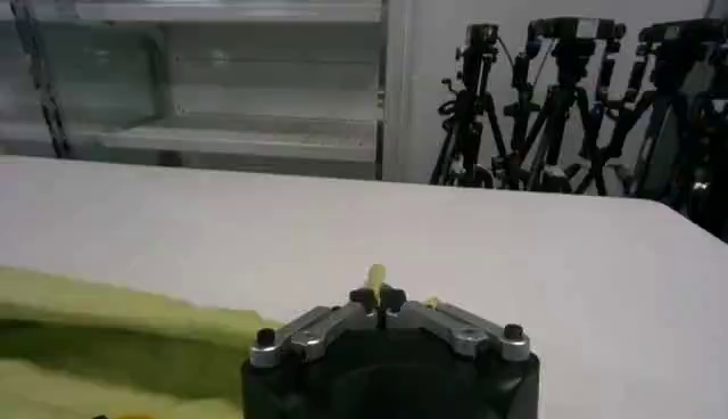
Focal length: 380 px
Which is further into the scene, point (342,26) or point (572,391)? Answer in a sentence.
That's point (342,26).
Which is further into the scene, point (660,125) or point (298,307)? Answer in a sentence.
That's point (660,125).
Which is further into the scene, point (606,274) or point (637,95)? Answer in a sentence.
That's point (637,95).
